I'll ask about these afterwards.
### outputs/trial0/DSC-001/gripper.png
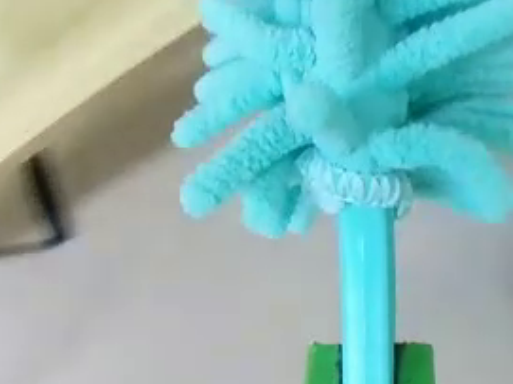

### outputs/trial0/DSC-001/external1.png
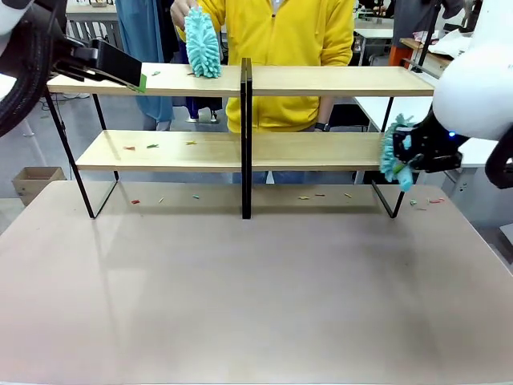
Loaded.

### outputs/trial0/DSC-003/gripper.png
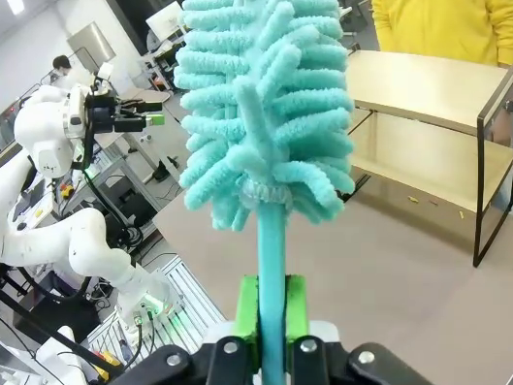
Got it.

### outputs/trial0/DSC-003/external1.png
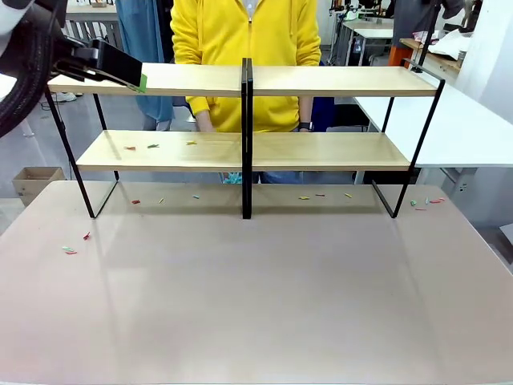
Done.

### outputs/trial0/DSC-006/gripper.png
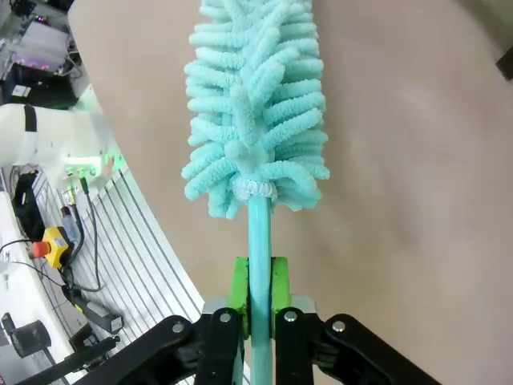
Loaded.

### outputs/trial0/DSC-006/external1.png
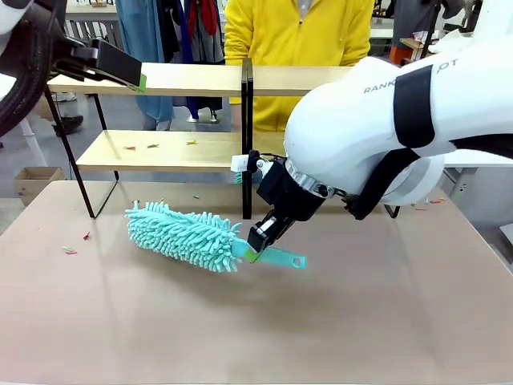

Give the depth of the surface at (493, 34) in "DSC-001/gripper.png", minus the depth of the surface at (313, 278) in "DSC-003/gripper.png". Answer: -67.3 centimeters
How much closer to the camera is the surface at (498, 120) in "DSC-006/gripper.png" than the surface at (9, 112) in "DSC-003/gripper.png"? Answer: 485.9 centimeters
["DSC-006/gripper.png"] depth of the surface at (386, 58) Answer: 24.2 centimeters
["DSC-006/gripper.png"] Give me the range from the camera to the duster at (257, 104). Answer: 11.2 centimeters
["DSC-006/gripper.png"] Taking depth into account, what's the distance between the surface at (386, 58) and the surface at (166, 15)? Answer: 28.5 centimeters
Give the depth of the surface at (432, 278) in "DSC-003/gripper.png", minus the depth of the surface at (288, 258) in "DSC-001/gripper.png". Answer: 23.8 centimeters
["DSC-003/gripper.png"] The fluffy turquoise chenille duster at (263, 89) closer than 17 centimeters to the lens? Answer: yes
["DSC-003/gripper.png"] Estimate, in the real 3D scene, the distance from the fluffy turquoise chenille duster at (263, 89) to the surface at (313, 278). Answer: 72.5 centimeters
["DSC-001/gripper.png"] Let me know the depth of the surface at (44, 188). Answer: 50.9 centimeters
